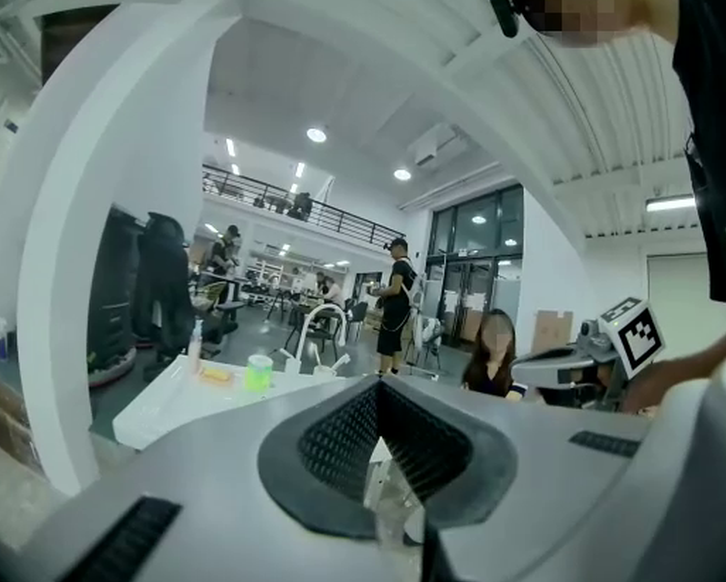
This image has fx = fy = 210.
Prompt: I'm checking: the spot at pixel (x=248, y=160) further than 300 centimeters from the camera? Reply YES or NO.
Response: YES

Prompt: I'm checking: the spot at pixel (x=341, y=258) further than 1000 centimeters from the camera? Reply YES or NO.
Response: NO

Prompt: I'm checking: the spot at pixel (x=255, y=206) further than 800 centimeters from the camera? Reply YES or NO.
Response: NO

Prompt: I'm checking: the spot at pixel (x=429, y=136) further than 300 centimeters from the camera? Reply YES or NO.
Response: YES

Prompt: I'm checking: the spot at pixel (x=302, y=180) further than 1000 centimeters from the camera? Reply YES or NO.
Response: NO

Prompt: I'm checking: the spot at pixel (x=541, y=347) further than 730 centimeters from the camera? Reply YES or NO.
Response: NO

